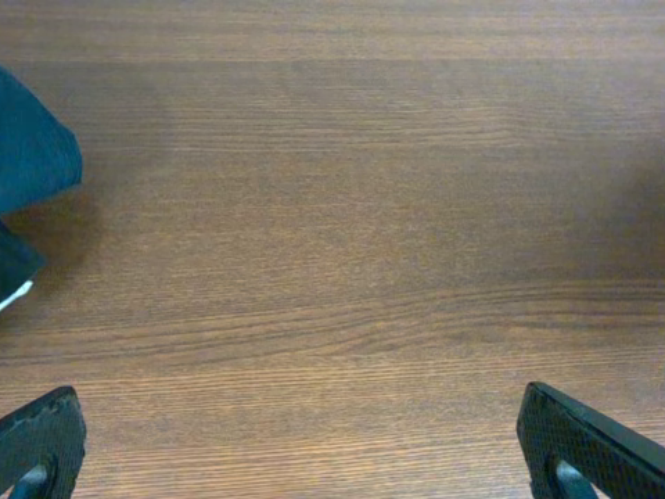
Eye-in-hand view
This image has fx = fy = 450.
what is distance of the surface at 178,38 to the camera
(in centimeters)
Roughly 41.5 cm from the viewpoint.
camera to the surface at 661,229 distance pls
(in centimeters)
Its depth is about 38.4 cm.
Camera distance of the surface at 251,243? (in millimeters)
Close to 333 mm.
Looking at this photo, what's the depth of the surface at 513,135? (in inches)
It's 16.2 in away.
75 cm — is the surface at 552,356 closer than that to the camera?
yep
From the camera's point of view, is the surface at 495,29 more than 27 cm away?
yep
